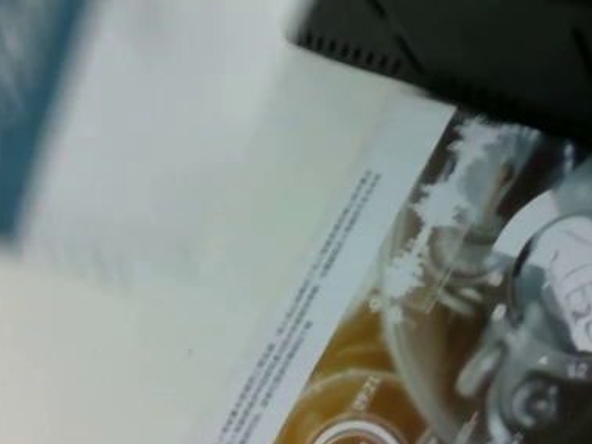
depth of the spot at (x=338, y=41) (inches):
14.8
depth at the spot at (x=351, y=362) (inches):
13.2
the spot at (x=382, y=140) camera depth (inches):
14.4
